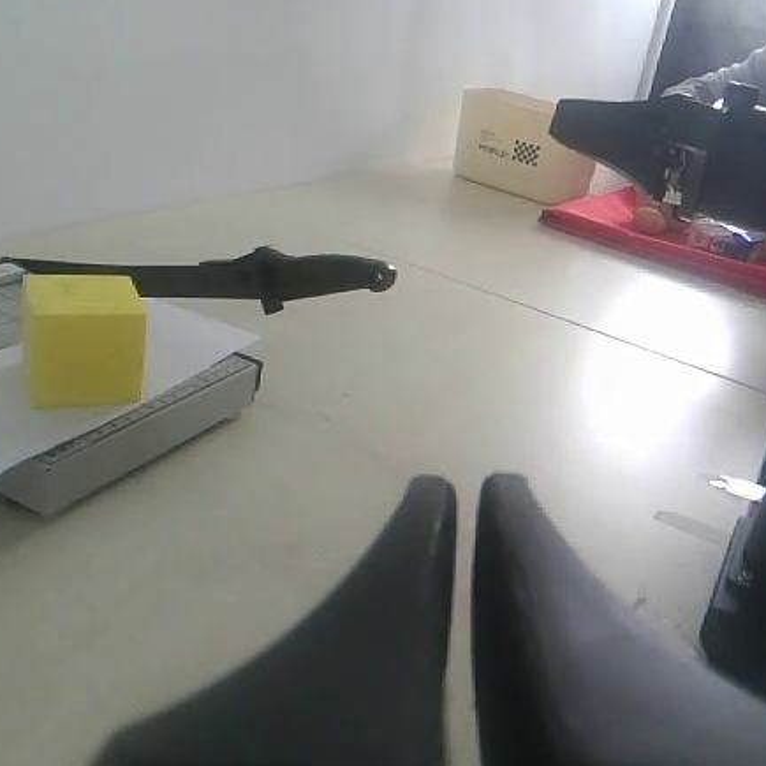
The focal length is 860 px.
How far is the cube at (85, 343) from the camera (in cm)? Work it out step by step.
Physical size ≈ 8.1 cm
Edges: (85, 275), (85, 407)
Size in pixels = 407 - 275 = 132 px
Depth = focal length · physical size / size in pixels = 860 · 8.1 / 132 = 52.8 cm
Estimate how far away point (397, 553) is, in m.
0.091
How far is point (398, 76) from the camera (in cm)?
132.4
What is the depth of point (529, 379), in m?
0.758
